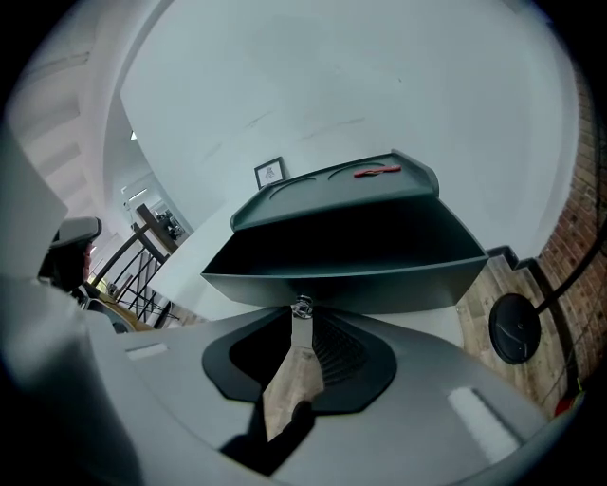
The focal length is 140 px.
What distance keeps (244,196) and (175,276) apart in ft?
1.664

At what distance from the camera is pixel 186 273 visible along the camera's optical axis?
300mm

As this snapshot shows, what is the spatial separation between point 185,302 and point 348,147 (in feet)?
2.180

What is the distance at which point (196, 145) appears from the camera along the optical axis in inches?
22.23

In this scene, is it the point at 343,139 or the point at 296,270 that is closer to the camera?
the point at 296,270

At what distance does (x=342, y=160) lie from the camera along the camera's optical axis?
0.510 m

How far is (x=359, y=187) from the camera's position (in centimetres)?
14.8

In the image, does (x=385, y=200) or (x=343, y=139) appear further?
(x=343, y=139)

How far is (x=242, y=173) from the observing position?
63.7 cm

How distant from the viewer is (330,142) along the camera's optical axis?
18.79 inches

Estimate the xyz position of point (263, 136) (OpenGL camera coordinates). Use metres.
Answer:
(-0.171, 0.429, -0.506)

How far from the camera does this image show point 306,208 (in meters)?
0.149

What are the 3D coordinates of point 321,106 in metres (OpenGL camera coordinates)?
(0.059, 0.470, -0.396)

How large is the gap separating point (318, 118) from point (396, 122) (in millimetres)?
282

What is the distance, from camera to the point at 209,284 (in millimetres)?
233

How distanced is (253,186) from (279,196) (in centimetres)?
54.8

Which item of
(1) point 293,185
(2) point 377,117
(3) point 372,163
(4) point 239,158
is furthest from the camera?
(4) point 239,158

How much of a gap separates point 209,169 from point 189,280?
66.4cm

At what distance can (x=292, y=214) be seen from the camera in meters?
0.152

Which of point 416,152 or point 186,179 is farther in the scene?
point 186,179

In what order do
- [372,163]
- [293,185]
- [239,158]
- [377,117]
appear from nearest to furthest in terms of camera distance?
[372,163]
[293,185]
[377,117]
[239,158]

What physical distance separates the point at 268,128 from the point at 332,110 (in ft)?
0.837

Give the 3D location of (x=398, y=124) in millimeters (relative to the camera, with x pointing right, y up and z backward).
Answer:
(332, 405, -368)
